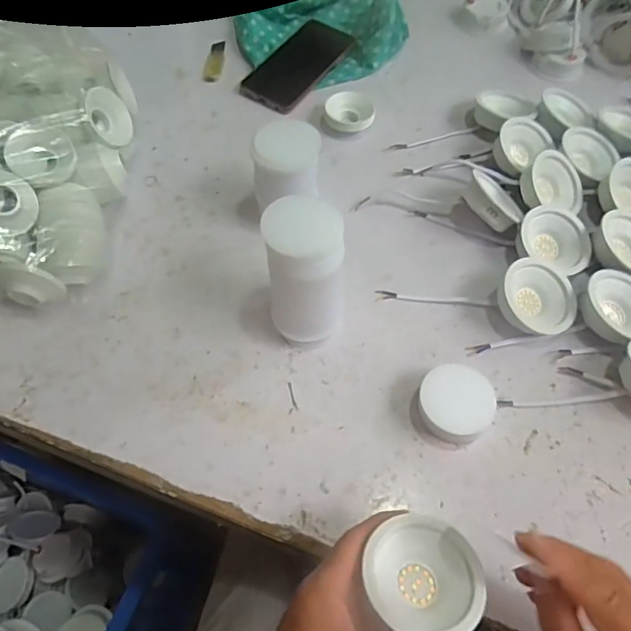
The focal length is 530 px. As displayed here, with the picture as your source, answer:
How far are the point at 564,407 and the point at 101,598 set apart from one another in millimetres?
752

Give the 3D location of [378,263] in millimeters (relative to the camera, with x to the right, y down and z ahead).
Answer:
(61, -50, 512)

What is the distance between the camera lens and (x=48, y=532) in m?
0.820

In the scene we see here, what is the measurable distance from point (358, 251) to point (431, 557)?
285mm

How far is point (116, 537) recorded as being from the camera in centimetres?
86.6

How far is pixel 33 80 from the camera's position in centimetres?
53.1

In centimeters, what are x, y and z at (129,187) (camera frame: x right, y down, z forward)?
(-19.8, -13.6, 56.1)

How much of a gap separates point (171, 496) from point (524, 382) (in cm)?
30.6

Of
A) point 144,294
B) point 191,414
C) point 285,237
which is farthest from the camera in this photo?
point 144,294

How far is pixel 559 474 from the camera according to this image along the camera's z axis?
414 millimetres

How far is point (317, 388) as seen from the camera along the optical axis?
1.472ft

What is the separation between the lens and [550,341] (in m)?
0.473

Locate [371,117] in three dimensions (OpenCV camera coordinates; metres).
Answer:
(0.065, -0.229, 0.612)

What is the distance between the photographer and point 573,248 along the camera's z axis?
1.658 ft

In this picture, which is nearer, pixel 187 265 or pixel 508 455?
pixel 508 455

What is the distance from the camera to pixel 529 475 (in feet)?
1.358

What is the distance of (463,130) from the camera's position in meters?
0.618

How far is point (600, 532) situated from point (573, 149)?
1.282 feet

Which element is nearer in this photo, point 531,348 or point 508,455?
point 508,455

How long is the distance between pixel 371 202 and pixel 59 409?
0.353 metres

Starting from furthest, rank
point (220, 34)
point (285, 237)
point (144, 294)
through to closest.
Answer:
point (220, 34), point (144, 294), point (285, 237)

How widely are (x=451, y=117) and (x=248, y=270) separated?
325 mm
